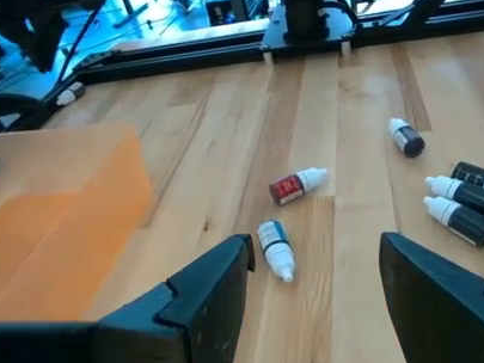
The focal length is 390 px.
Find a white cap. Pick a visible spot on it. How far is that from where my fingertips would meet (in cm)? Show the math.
Where the fingertips would meet: pixel (316, 252), depth: about 11.0 cm
White cap: pixel (443, 185), depth: about 27.5 cm
Ahead = object depth - fingertip depth = 27.5 - 11.0 = 16.5 cm
Right of the fingertips: about 10.6 cm
Down from the fingertips: about -1.9 cm
Distance = sqrt(ahead^2 + right^2 + down^2) = sqrt(16.5^2 + 10.6^2 + (-1.9)^2) = 19.7 cm
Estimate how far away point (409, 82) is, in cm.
42.4
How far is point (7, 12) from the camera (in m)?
0.45
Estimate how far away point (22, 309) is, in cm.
21.3
